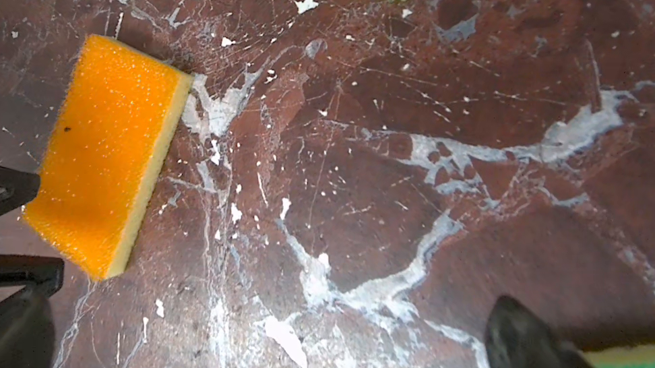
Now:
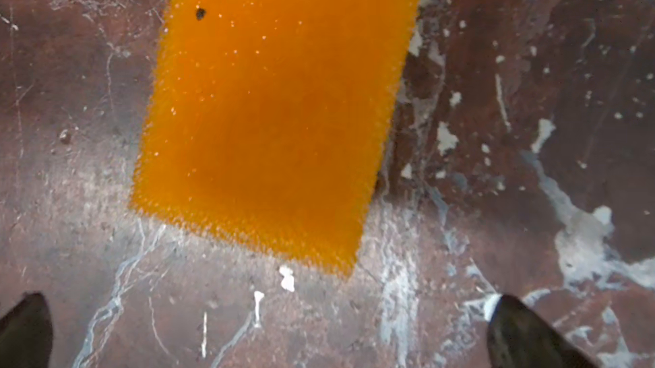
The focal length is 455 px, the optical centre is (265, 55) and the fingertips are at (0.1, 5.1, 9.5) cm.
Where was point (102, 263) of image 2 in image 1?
[69, 300]
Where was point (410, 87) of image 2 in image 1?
[215, 183]
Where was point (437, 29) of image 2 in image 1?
[226, 148]
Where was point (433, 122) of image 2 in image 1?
[228, 203]
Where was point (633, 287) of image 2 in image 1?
[348, 309]
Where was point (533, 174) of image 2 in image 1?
[282, 234]
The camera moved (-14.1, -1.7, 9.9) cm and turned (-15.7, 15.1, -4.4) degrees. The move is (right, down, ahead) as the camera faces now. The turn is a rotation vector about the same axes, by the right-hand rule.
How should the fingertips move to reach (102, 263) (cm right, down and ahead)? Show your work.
Same point in image 1: (69, 300)
Lens distortion: small
Without the rotation = (69, 300) rotated by (15.7, -15.1, 4.4) degrees = (-80, 162)
Parallax in x = -80 - 102 = -182 px
Pixels from centre = -80 - 265 = -345 px
Depth = (focal length * move right - pixels from centre * move ahead) / parallax = (455 * (-14.1) - (-345) * 9.9) / (-182) = (-6415.5 - (-3415.5)) / (-182) = -3000 / (-182) = 16.5 cm
Right of the camera ~ -5.9 cm
Down from the camera ~ 7.0 cm
From the fingertips = (right, down, depth) - fingertips = (-5.9, 7.0, 16.5) - (0.1, 5.1, 9.5) = (-6.0, 1.9, 7.0) cm
Between the fingers? no
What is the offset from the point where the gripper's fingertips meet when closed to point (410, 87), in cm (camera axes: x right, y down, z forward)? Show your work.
Same point in image 1: (215, 183)
Lens distortion: small
Without the rotation = (215, 183) rotated by (15.7, -15.1, 4.4) degrees = (85, 50)
Parallax in x = 85 - 410 = -325 px
Pixels from centre = 85 - 265 = -180 px
Depth = (focal length * move right - pixels from centre * move ahead) / parallax = (455 * (-14.1) - (-180) * 9.9) / (-325) = (-6415.5 - (-1782)) / (-325) = -4633.5 / (-325) = 14.3 cm
Right of the camera = (x - centre x) * depth / focal length = (410 - 265) * 14.3 / 455 = 4.6 cm
Down from the camera = (y - centre y) * depth / focal length = (87 - 55) * 14.3 / 455 = 1.0 cm
From the fingertips = (right, down, depth) - fingertips = (4.6, 1.0, 14.3) - (0.1, 5.1, 9.5) = (4.5, -4.1, 4.8) cm
Between the fingers? no
